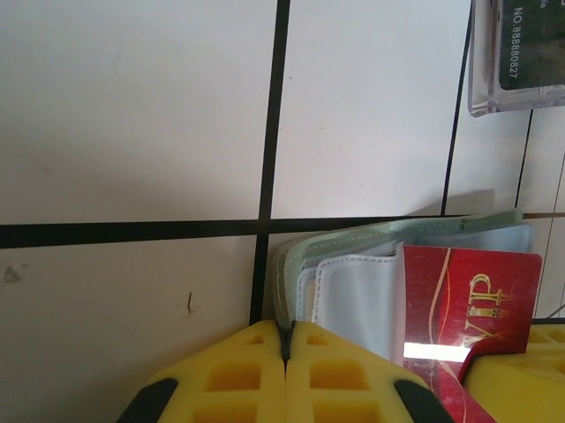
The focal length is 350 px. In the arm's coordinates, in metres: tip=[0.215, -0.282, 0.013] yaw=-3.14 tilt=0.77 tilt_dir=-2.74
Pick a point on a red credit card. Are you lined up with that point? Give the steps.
Red credit card: at (468, 304)
Going straight down, the gripper lands at: (271, 331)
Error right in the picture ≈ 0.071 m
Error up in the picture ≈ -0.005 m, after correcting for the viewing angle (in raw pixels, the point is above the landing spot)
Picture right, in the arm's axes = (cos(yaw), sin(yaw)) = (cos(-3.14), sin(-3.14)) = (-1.000, -0.002)
Picture up, in the arm's axes = (-sin(yaw), cos(yaw)) = (0.002, -1.000)
Move = error right · picture right + error up · picture up = 0.071 · (-1.000, -0.002) + (-0.005) · (0.002, -1.000) = (-0.071, 0.005) m
Target = tip + move = (0.215, -0.282) + (-0.071, 0.005) = (0.144, -0.277) m
Distance to move = √((-0.071)² + 0.005²) = 0.071 m
Lined up (within 0.02 m)? 0.071 ≥ 0.02, so no
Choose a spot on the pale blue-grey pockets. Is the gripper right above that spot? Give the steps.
Pale blue-grey pockets: at (357, 295)
Going straight down, the gripper lands at: (271, 331)
Error right in the picture ≈ 0.029 m
Error up in the picture ≈ 0.005 m
Picture right, in the arm's axes = (cos(yaw), sin(yaw)) = (cos(-3.14), sin(-3.14)) = (-1.000, -0.002)
Picture up, in the arm's axes = (-sin(yaw), cos(yaw)) = (0.002, -1.000)
Move = error right · picture right + error up · picture up = 0.029 · (-1.000, -0.002) + 0.005 · (0.002, -1.000) = (-0.029, -0.005) m
Target = tip + move = (0.215, -0.282) + (-0.029, -0.005) = (0.186, -0.287) m
Distance to move = √((-0.029)² + (-0.005)²) = 0.029 m
Lined up (within 0.02 m)? 0.029 ≥ 0.02, so no
